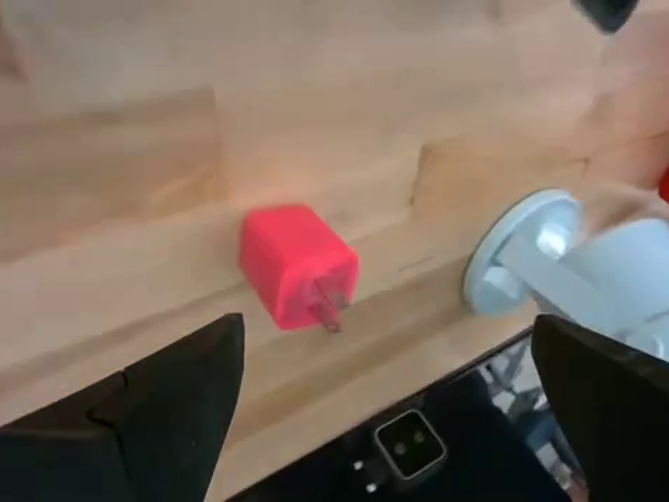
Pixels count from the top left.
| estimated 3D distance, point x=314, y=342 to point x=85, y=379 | 12.1 cm. |
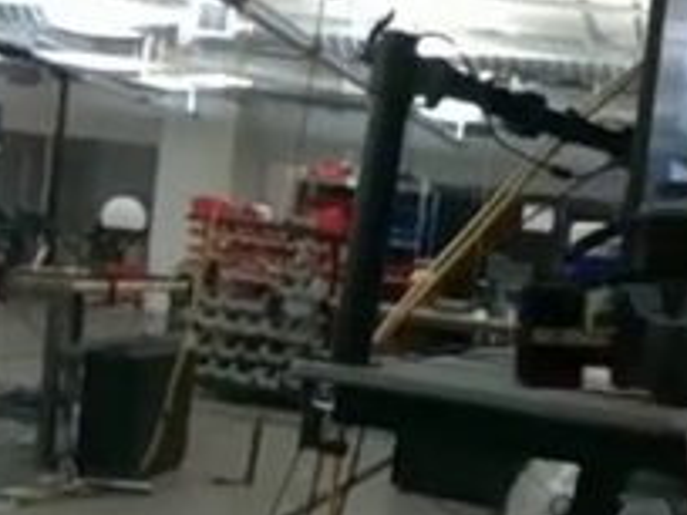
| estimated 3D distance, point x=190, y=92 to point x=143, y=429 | 161.2 cm. |
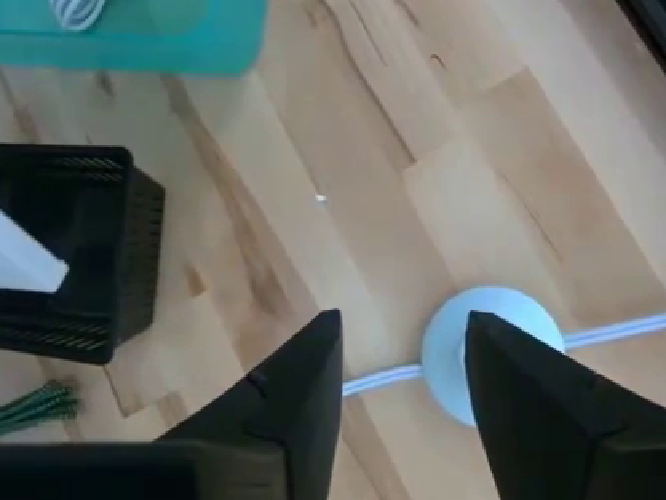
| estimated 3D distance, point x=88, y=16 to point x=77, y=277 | 16.8 cm. |
